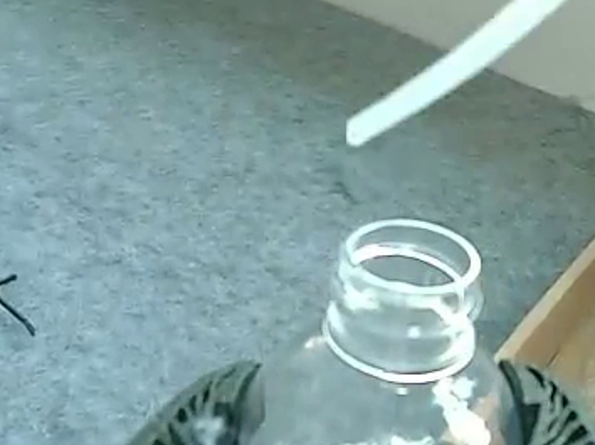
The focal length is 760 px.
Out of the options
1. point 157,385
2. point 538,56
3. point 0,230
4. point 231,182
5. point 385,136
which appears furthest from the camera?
point 538,56

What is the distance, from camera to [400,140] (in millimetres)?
429

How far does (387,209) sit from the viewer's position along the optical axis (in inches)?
14.78

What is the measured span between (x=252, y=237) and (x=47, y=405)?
116 mm

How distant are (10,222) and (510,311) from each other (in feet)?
0.735

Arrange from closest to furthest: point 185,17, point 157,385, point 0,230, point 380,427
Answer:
point 380,427 < point 157,385 < point 0,230 < point 185,17

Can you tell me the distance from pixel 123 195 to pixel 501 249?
0.598ft

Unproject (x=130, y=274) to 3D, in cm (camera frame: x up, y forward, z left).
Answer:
(-2.2, 33.1, 6.9)

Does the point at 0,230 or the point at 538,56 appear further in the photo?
the point at 538,56

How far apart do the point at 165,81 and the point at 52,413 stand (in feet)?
0.838

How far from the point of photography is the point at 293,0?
1.951 ft

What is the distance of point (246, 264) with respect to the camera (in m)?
0.337

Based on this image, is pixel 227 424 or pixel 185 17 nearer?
pixel 227 424

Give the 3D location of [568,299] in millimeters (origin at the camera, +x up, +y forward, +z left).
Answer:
(-29, 275, -102)

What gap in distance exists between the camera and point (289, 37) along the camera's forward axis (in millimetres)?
539

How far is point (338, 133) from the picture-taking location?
434 mm

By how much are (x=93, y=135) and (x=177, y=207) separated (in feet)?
0.271

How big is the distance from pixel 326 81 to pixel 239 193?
0.451ft

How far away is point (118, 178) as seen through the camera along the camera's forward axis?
0.390m

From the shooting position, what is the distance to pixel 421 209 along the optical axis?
0.376 m

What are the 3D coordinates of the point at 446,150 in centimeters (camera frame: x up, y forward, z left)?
(4.1, 42.2, -8.4)

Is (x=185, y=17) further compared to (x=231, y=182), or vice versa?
(x=185, y=17)

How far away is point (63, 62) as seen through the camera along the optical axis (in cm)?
49.1
